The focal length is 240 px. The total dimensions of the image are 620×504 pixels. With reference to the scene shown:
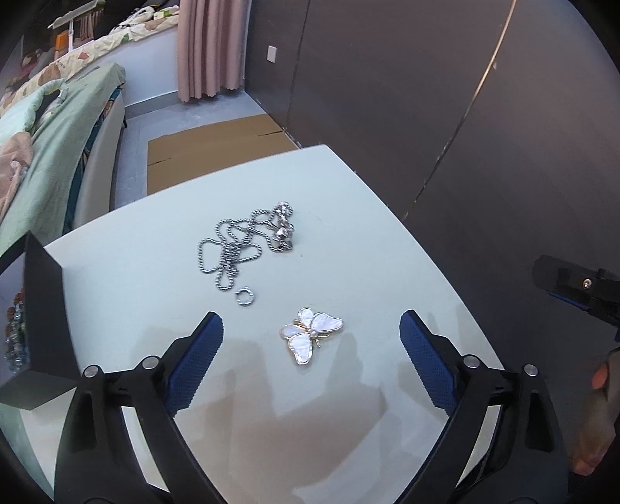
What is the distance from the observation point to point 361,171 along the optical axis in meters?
0.75

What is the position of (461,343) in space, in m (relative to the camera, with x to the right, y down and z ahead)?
(0.127, 0.079, 0.160)

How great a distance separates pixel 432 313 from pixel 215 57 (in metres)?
1.57

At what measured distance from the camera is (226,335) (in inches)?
5.72

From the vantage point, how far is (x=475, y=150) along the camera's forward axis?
39.1 centimetres

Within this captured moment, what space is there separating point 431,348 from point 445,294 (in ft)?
0.43

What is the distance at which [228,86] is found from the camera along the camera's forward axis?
4.014 ft

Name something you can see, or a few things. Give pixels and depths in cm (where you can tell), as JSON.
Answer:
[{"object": "white table", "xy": [349, 248], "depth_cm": 19.8}, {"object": "small silver ring", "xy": [245, 297]}, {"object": "tangled silver chain necklace", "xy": [248, 242]}, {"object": "dark wall", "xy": [426, 97], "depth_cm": 43.5}, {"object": "black jewelry box", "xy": [35, 322]}]

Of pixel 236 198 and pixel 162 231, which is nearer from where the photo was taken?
pixel 162 231

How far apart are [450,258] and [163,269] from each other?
618 mm

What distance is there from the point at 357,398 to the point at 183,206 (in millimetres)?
212

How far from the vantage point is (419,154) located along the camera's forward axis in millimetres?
529

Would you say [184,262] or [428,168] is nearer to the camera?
[184,262]

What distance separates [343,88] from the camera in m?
0.65

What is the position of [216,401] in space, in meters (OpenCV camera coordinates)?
(-0.059, 0.096, 0.119)

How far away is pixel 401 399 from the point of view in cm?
13.5

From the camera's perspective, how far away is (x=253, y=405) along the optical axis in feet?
0.40

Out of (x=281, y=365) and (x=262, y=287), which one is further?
(x=262, y=287)
